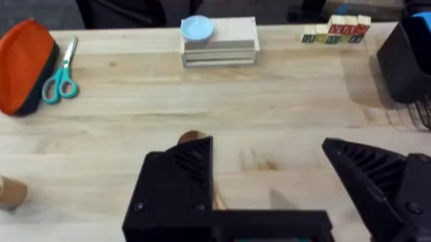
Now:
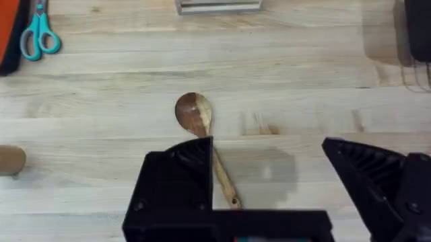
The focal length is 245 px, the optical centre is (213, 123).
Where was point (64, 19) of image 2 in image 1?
[85, 71]
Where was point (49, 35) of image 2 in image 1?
[69, 83]
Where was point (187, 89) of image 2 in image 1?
[189, 128]
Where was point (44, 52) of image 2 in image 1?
[62, 97]
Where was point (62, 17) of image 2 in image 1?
[83, 69]
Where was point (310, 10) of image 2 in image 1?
[297, 64]
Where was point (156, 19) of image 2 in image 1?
[164, 71]
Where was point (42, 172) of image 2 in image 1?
[40, 207]
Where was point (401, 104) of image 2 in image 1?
[390, 142]
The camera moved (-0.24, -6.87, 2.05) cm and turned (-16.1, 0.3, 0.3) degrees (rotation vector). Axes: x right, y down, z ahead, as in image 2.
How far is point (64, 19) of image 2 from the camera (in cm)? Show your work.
Match in image 1: (85, 71)
Lens distortion: small
Corrected for the turn = (85, 71) rotated by (16.1, -0.3, -0.3) degrees = (69, -7)
Parallax in y = -7 - 19 = -26 px
Pixels from centre = -7 - 123 = -130 px
Depth = (focal length · move down - pixels from centre · move ahead) / parallax = (245 · (-6.87) - (-130) · 2.05) / (-26) = (-1683.15 - (-266.5)) / (-26) = -1416.65 / (-26) = 54.5 cm
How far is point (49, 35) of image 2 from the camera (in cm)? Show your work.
Match in image 1: (69, 83)
Lens distortion: small
Corrected for the turn = (69, 83) rotated by (16.1, -0.3, -0.3) degrees = (53, 7)
Parallax in y = 7 - 35 = -28 px
Pixels from centre = 7 - 123 = -116 px
Depth = (focal length · move down - pixels from centre · move ahead) / parallax = (245 · (-6.87) - (-116) · 2.05) / (-28) = (-1683.15 - (-237.8)) / (-28) = -1445.35 / (-28) = 51.6 cm
